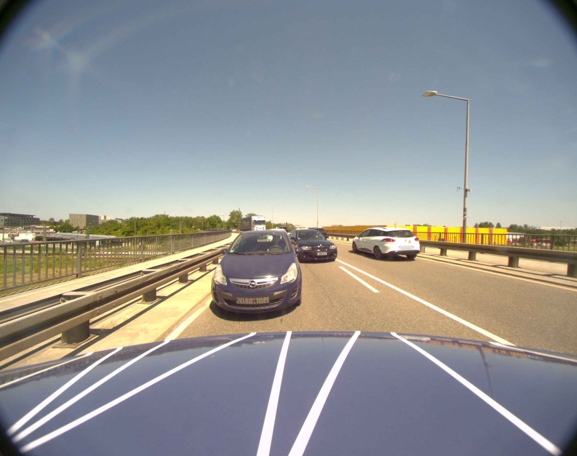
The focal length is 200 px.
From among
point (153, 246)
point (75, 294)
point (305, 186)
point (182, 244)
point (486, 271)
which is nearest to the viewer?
point (75, 294)

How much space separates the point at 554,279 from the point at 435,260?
11.1 ft

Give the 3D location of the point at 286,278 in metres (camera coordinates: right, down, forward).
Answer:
(-0.06, 0.84, 3.55)

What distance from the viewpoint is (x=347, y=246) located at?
1616 cm

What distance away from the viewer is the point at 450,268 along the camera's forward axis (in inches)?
300

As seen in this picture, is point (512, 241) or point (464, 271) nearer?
point (464, 271)

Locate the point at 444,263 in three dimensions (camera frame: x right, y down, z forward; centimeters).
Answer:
(626, 135, 817)

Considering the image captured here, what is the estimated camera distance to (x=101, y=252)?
5.84 metres

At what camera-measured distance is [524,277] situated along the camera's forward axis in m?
5.81

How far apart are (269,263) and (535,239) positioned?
35.6ft

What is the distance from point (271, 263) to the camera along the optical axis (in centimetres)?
397

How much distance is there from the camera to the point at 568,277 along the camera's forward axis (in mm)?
5146

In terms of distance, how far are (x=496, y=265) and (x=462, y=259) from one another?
1389mm

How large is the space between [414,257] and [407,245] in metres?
0.53

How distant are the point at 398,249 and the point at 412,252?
19.0 inches

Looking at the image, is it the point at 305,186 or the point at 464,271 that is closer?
the point at 464,271

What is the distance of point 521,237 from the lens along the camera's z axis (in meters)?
8.46

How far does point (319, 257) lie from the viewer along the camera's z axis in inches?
325

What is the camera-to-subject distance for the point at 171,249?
970 cm

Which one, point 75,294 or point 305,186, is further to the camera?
point 305,186

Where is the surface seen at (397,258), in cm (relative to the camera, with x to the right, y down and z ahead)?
(417, 110, 782)

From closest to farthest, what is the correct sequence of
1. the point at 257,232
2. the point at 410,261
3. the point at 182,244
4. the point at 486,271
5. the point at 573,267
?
the point at 573,267, the point at 486,271, the point at 410,261, the point at 182,244, the point at 257,232

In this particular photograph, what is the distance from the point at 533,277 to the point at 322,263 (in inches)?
250
